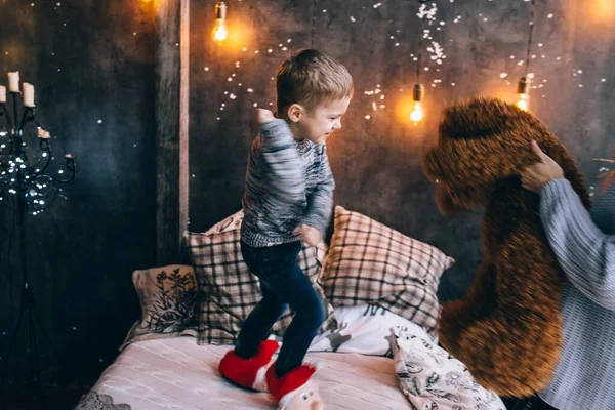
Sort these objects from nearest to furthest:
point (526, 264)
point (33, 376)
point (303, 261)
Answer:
1. point (526, 264)
2. point (303, 261)
3. point (33, 376)

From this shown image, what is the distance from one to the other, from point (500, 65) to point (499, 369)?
1.90 m

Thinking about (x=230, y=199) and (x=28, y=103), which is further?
(x=230, y=199)

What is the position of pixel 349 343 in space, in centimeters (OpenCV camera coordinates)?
(18, 62, 212)

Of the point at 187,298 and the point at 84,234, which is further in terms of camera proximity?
the point at 84,234

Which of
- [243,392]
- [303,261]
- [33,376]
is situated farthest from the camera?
[33,376]

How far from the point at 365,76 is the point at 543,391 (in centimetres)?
182

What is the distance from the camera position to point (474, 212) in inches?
102

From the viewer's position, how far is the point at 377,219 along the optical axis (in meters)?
2.65

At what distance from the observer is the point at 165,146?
8.19ft

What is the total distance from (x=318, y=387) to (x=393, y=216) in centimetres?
117

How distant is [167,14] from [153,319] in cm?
150

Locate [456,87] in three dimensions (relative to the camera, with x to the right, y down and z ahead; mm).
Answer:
(789, -621, 2529)

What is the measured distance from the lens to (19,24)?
8.46 ft

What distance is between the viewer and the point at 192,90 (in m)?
2.59

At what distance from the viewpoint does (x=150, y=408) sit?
5.30 ft

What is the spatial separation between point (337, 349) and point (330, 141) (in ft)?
3.59

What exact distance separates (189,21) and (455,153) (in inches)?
76.1

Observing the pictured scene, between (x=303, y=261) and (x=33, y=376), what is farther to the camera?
(x=33, y=376)

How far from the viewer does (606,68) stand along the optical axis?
244 cm

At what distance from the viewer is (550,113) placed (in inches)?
98.8

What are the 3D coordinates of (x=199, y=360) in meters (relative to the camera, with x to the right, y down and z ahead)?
(-0.44, 0.64, 1.97)

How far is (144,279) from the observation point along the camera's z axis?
2383mm
